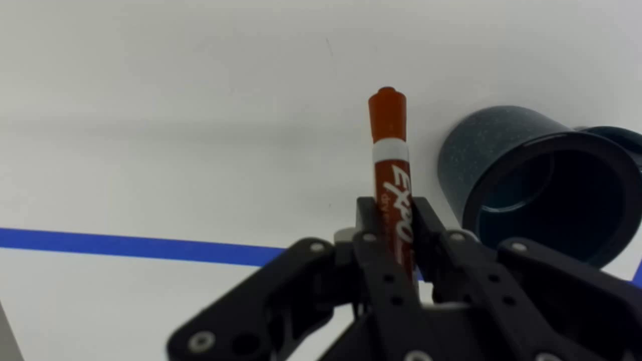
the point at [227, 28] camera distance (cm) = 27.5
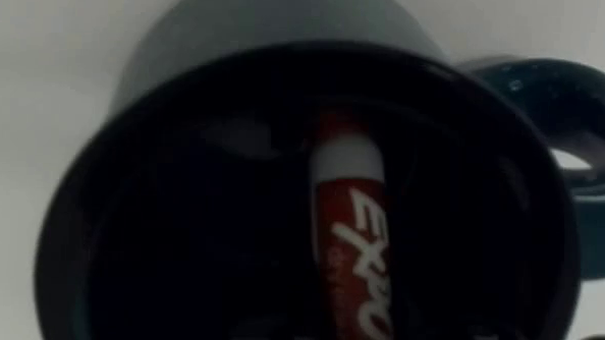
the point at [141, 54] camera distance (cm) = 19.0
